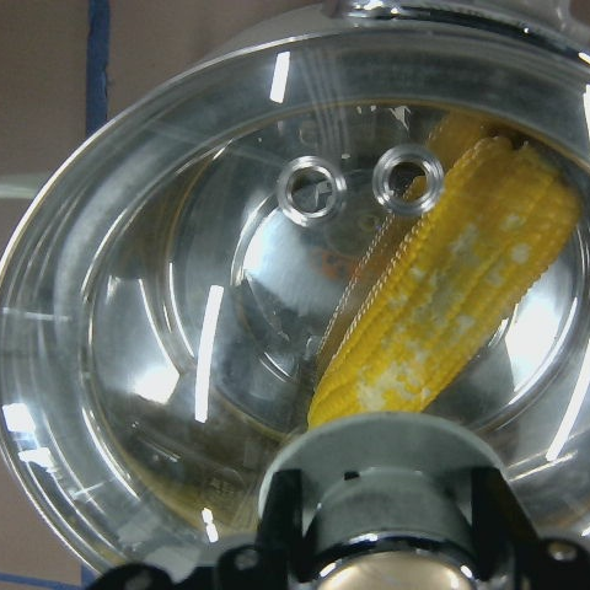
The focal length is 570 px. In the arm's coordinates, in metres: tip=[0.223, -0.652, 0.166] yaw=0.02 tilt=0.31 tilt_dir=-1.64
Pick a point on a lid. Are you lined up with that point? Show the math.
Lid: pixel (196, 271)
Going straight down, the gripper lands at: (377, 359)
Gap right in the image ≈ -0.084 m
Gap up in the image ≈ 0.022 m
Image right, in the arm's axes = (cos(yaw), sin(yaw)) = (cos(0.02), sin(0.02)) = (1.000, 0.020)
Image up, in the arm's axes = (-sin(yaw), cos(yaw)) = (-0.020, 1.000)
Move = gap right × image right + gap up × image up = -0.084 × (1.000, 0.020) + 0.022 × (-0.020, 1.000) = (-0.084, 0.020) m
Goal = tip + move = (0.223, -0.652) + (-0.084, 0.020) = (0.139, -0.632) m
Distance to move = √((-0.084)² + 0.020²) = 0.086 m
Lined up (within 0.02 m)? 0.086 ≥ 0.02, so no
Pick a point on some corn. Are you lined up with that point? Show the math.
Corn: pixel (504, 218)
Going straight down, the gripper lands at: (377, 359)
Gap right in the image ≈ 0.043 m
Gap up in the image ≈ 0.061 m
Image right, in the arm's axes = (cos(yaw), sin(yaw)) = (cos(0.02), sin(0.02)) = (1.000, 0.020)
Image up, in the arm's axes = (-sin(yaw), cos(yaw)) = (-0.020, 1.000)
Move = gap right × image right + gap up × image up = 0.043 × (1.000, 0.020) + 0.061 × (-0.020, 1.000) = (0.042, 0.062) m
Goal = tip + move = (0.223, -0.652) + (0.042, 0.062) = (0.265, -0.590) m
Distance to move = √(0.042² + 0.062²) = 0.075 m
Lined up (within 0.02 m)? 0.075 ≥ 0.02, so no
